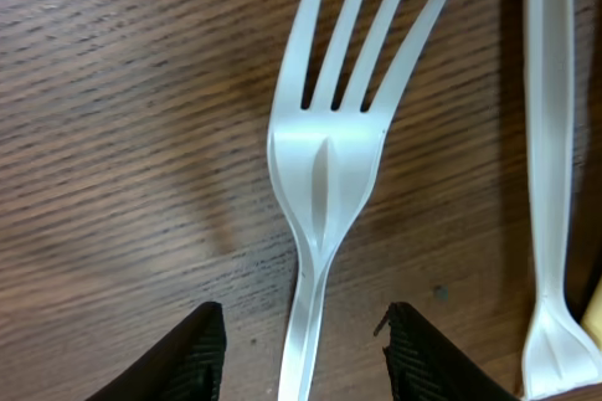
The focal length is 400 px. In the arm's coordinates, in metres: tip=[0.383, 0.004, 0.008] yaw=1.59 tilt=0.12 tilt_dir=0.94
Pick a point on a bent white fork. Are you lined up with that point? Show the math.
Bent white fork: at (324, 140)
Where the gripper would land: (300, 266)
Gap right in the image: about 0.006 m
Gap up in the image: about 0.039 m
Image right, in the arm's axes = (cos(yaw), sin(yaw)) = (cos(1.59), sin(1.59)) = (-0.019, 1.000)
Image up, in the arm's axes = (-sin(yaw), cos(yaw)) = (-1.000, -0.019)
Move = gap right * image right + gap up * image up = 0.006 * (-0.019, 1.000) + 0.039 * (-1.000, -0.019) = (-0.039, 0.005) m
Goal = tip + move = (0.383, 0.004) + (-0.039, 0.005) = (0.344, 0.009) m
Distance to move = sqrt((-0.039)^2 + 0.005^2) = 0.039 m
Lined up (within 0.02 m)? 0.039 >= 0.02, so no
